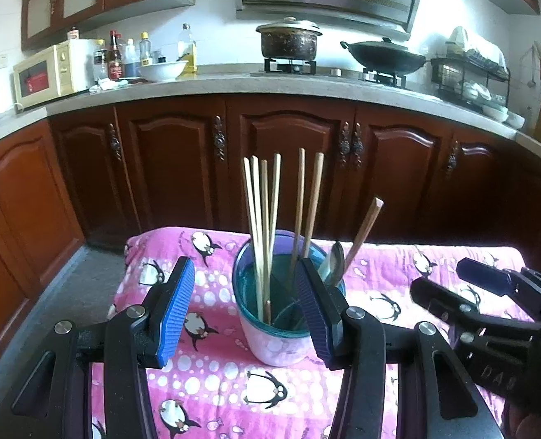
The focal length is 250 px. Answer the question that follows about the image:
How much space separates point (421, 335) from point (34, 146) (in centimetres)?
118.5

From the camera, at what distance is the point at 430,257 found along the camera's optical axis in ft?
1.29

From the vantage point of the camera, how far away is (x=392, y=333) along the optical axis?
3.13 inches

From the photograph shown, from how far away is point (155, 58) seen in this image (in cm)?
94.0

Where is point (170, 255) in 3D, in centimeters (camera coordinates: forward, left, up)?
(39.8, 16.5, -6.2)

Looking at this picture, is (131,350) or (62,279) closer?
(131,350)

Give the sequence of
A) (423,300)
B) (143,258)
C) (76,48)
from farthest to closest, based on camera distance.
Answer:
(76,48) → (143,258) → (423,300)

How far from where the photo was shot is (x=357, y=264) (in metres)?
0.40

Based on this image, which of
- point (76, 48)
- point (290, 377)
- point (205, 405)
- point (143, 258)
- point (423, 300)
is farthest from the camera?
point (76, 48)

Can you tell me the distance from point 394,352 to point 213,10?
1408 mm

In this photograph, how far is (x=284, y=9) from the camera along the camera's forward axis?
89.1cm

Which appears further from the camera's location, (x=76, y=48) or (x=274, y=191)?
(x=76, y=48)

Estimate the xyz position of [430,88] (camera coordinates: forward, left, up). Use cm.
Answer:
(108.3, -92.8, 70.9)

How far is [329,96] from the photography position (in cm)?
66.3

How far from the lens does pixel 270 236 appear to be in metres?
0.29

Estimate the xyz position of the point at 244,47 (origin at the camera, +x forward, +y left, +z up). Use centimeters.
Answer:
(104.3, 10.6, 84.6)

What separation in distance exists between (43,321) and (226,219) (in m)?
0.96

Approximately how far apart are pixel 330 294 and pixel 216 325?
0.28 m

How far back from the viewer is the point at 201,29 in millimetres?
981

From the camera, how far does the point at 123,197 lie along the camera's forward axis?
2.965 feet

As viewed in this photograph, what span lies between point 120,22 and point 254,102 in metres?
1.10

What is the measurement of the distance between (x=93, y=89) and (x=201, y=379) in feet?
3.48

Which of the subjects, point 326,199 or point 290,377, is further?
point 326,199
